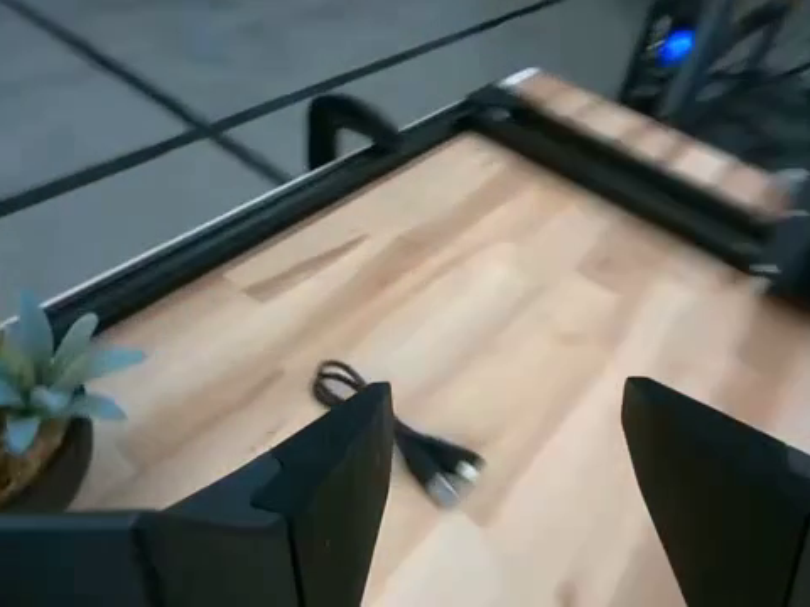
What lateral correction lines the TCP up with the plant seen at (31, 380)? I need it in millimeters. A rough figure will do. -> left 169
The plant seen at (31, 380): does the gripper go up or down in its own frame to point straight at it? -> down
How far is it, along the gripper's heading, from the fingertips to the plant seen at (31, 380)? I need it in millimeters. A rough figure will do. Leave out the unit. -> 83
